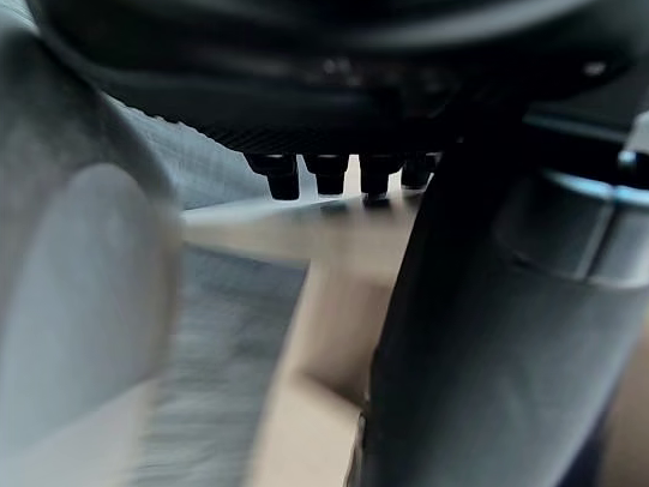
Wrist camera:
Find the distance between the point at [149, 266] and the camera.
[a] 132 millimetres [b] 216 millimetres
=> a
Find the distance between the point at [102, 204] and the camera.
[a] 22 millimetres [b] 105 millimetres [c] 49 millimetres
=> b
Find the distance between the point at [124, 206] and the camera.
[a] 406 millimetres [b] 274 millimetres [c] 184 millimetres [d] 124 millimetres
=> d
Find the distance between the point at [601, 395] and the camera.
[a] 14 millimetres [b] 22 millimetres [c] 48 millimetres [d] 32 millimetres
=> c
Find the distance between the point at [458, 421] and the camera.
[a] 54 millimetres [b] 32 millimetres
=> a
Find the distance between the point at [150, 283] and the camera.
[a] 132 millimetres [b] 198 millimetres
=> a
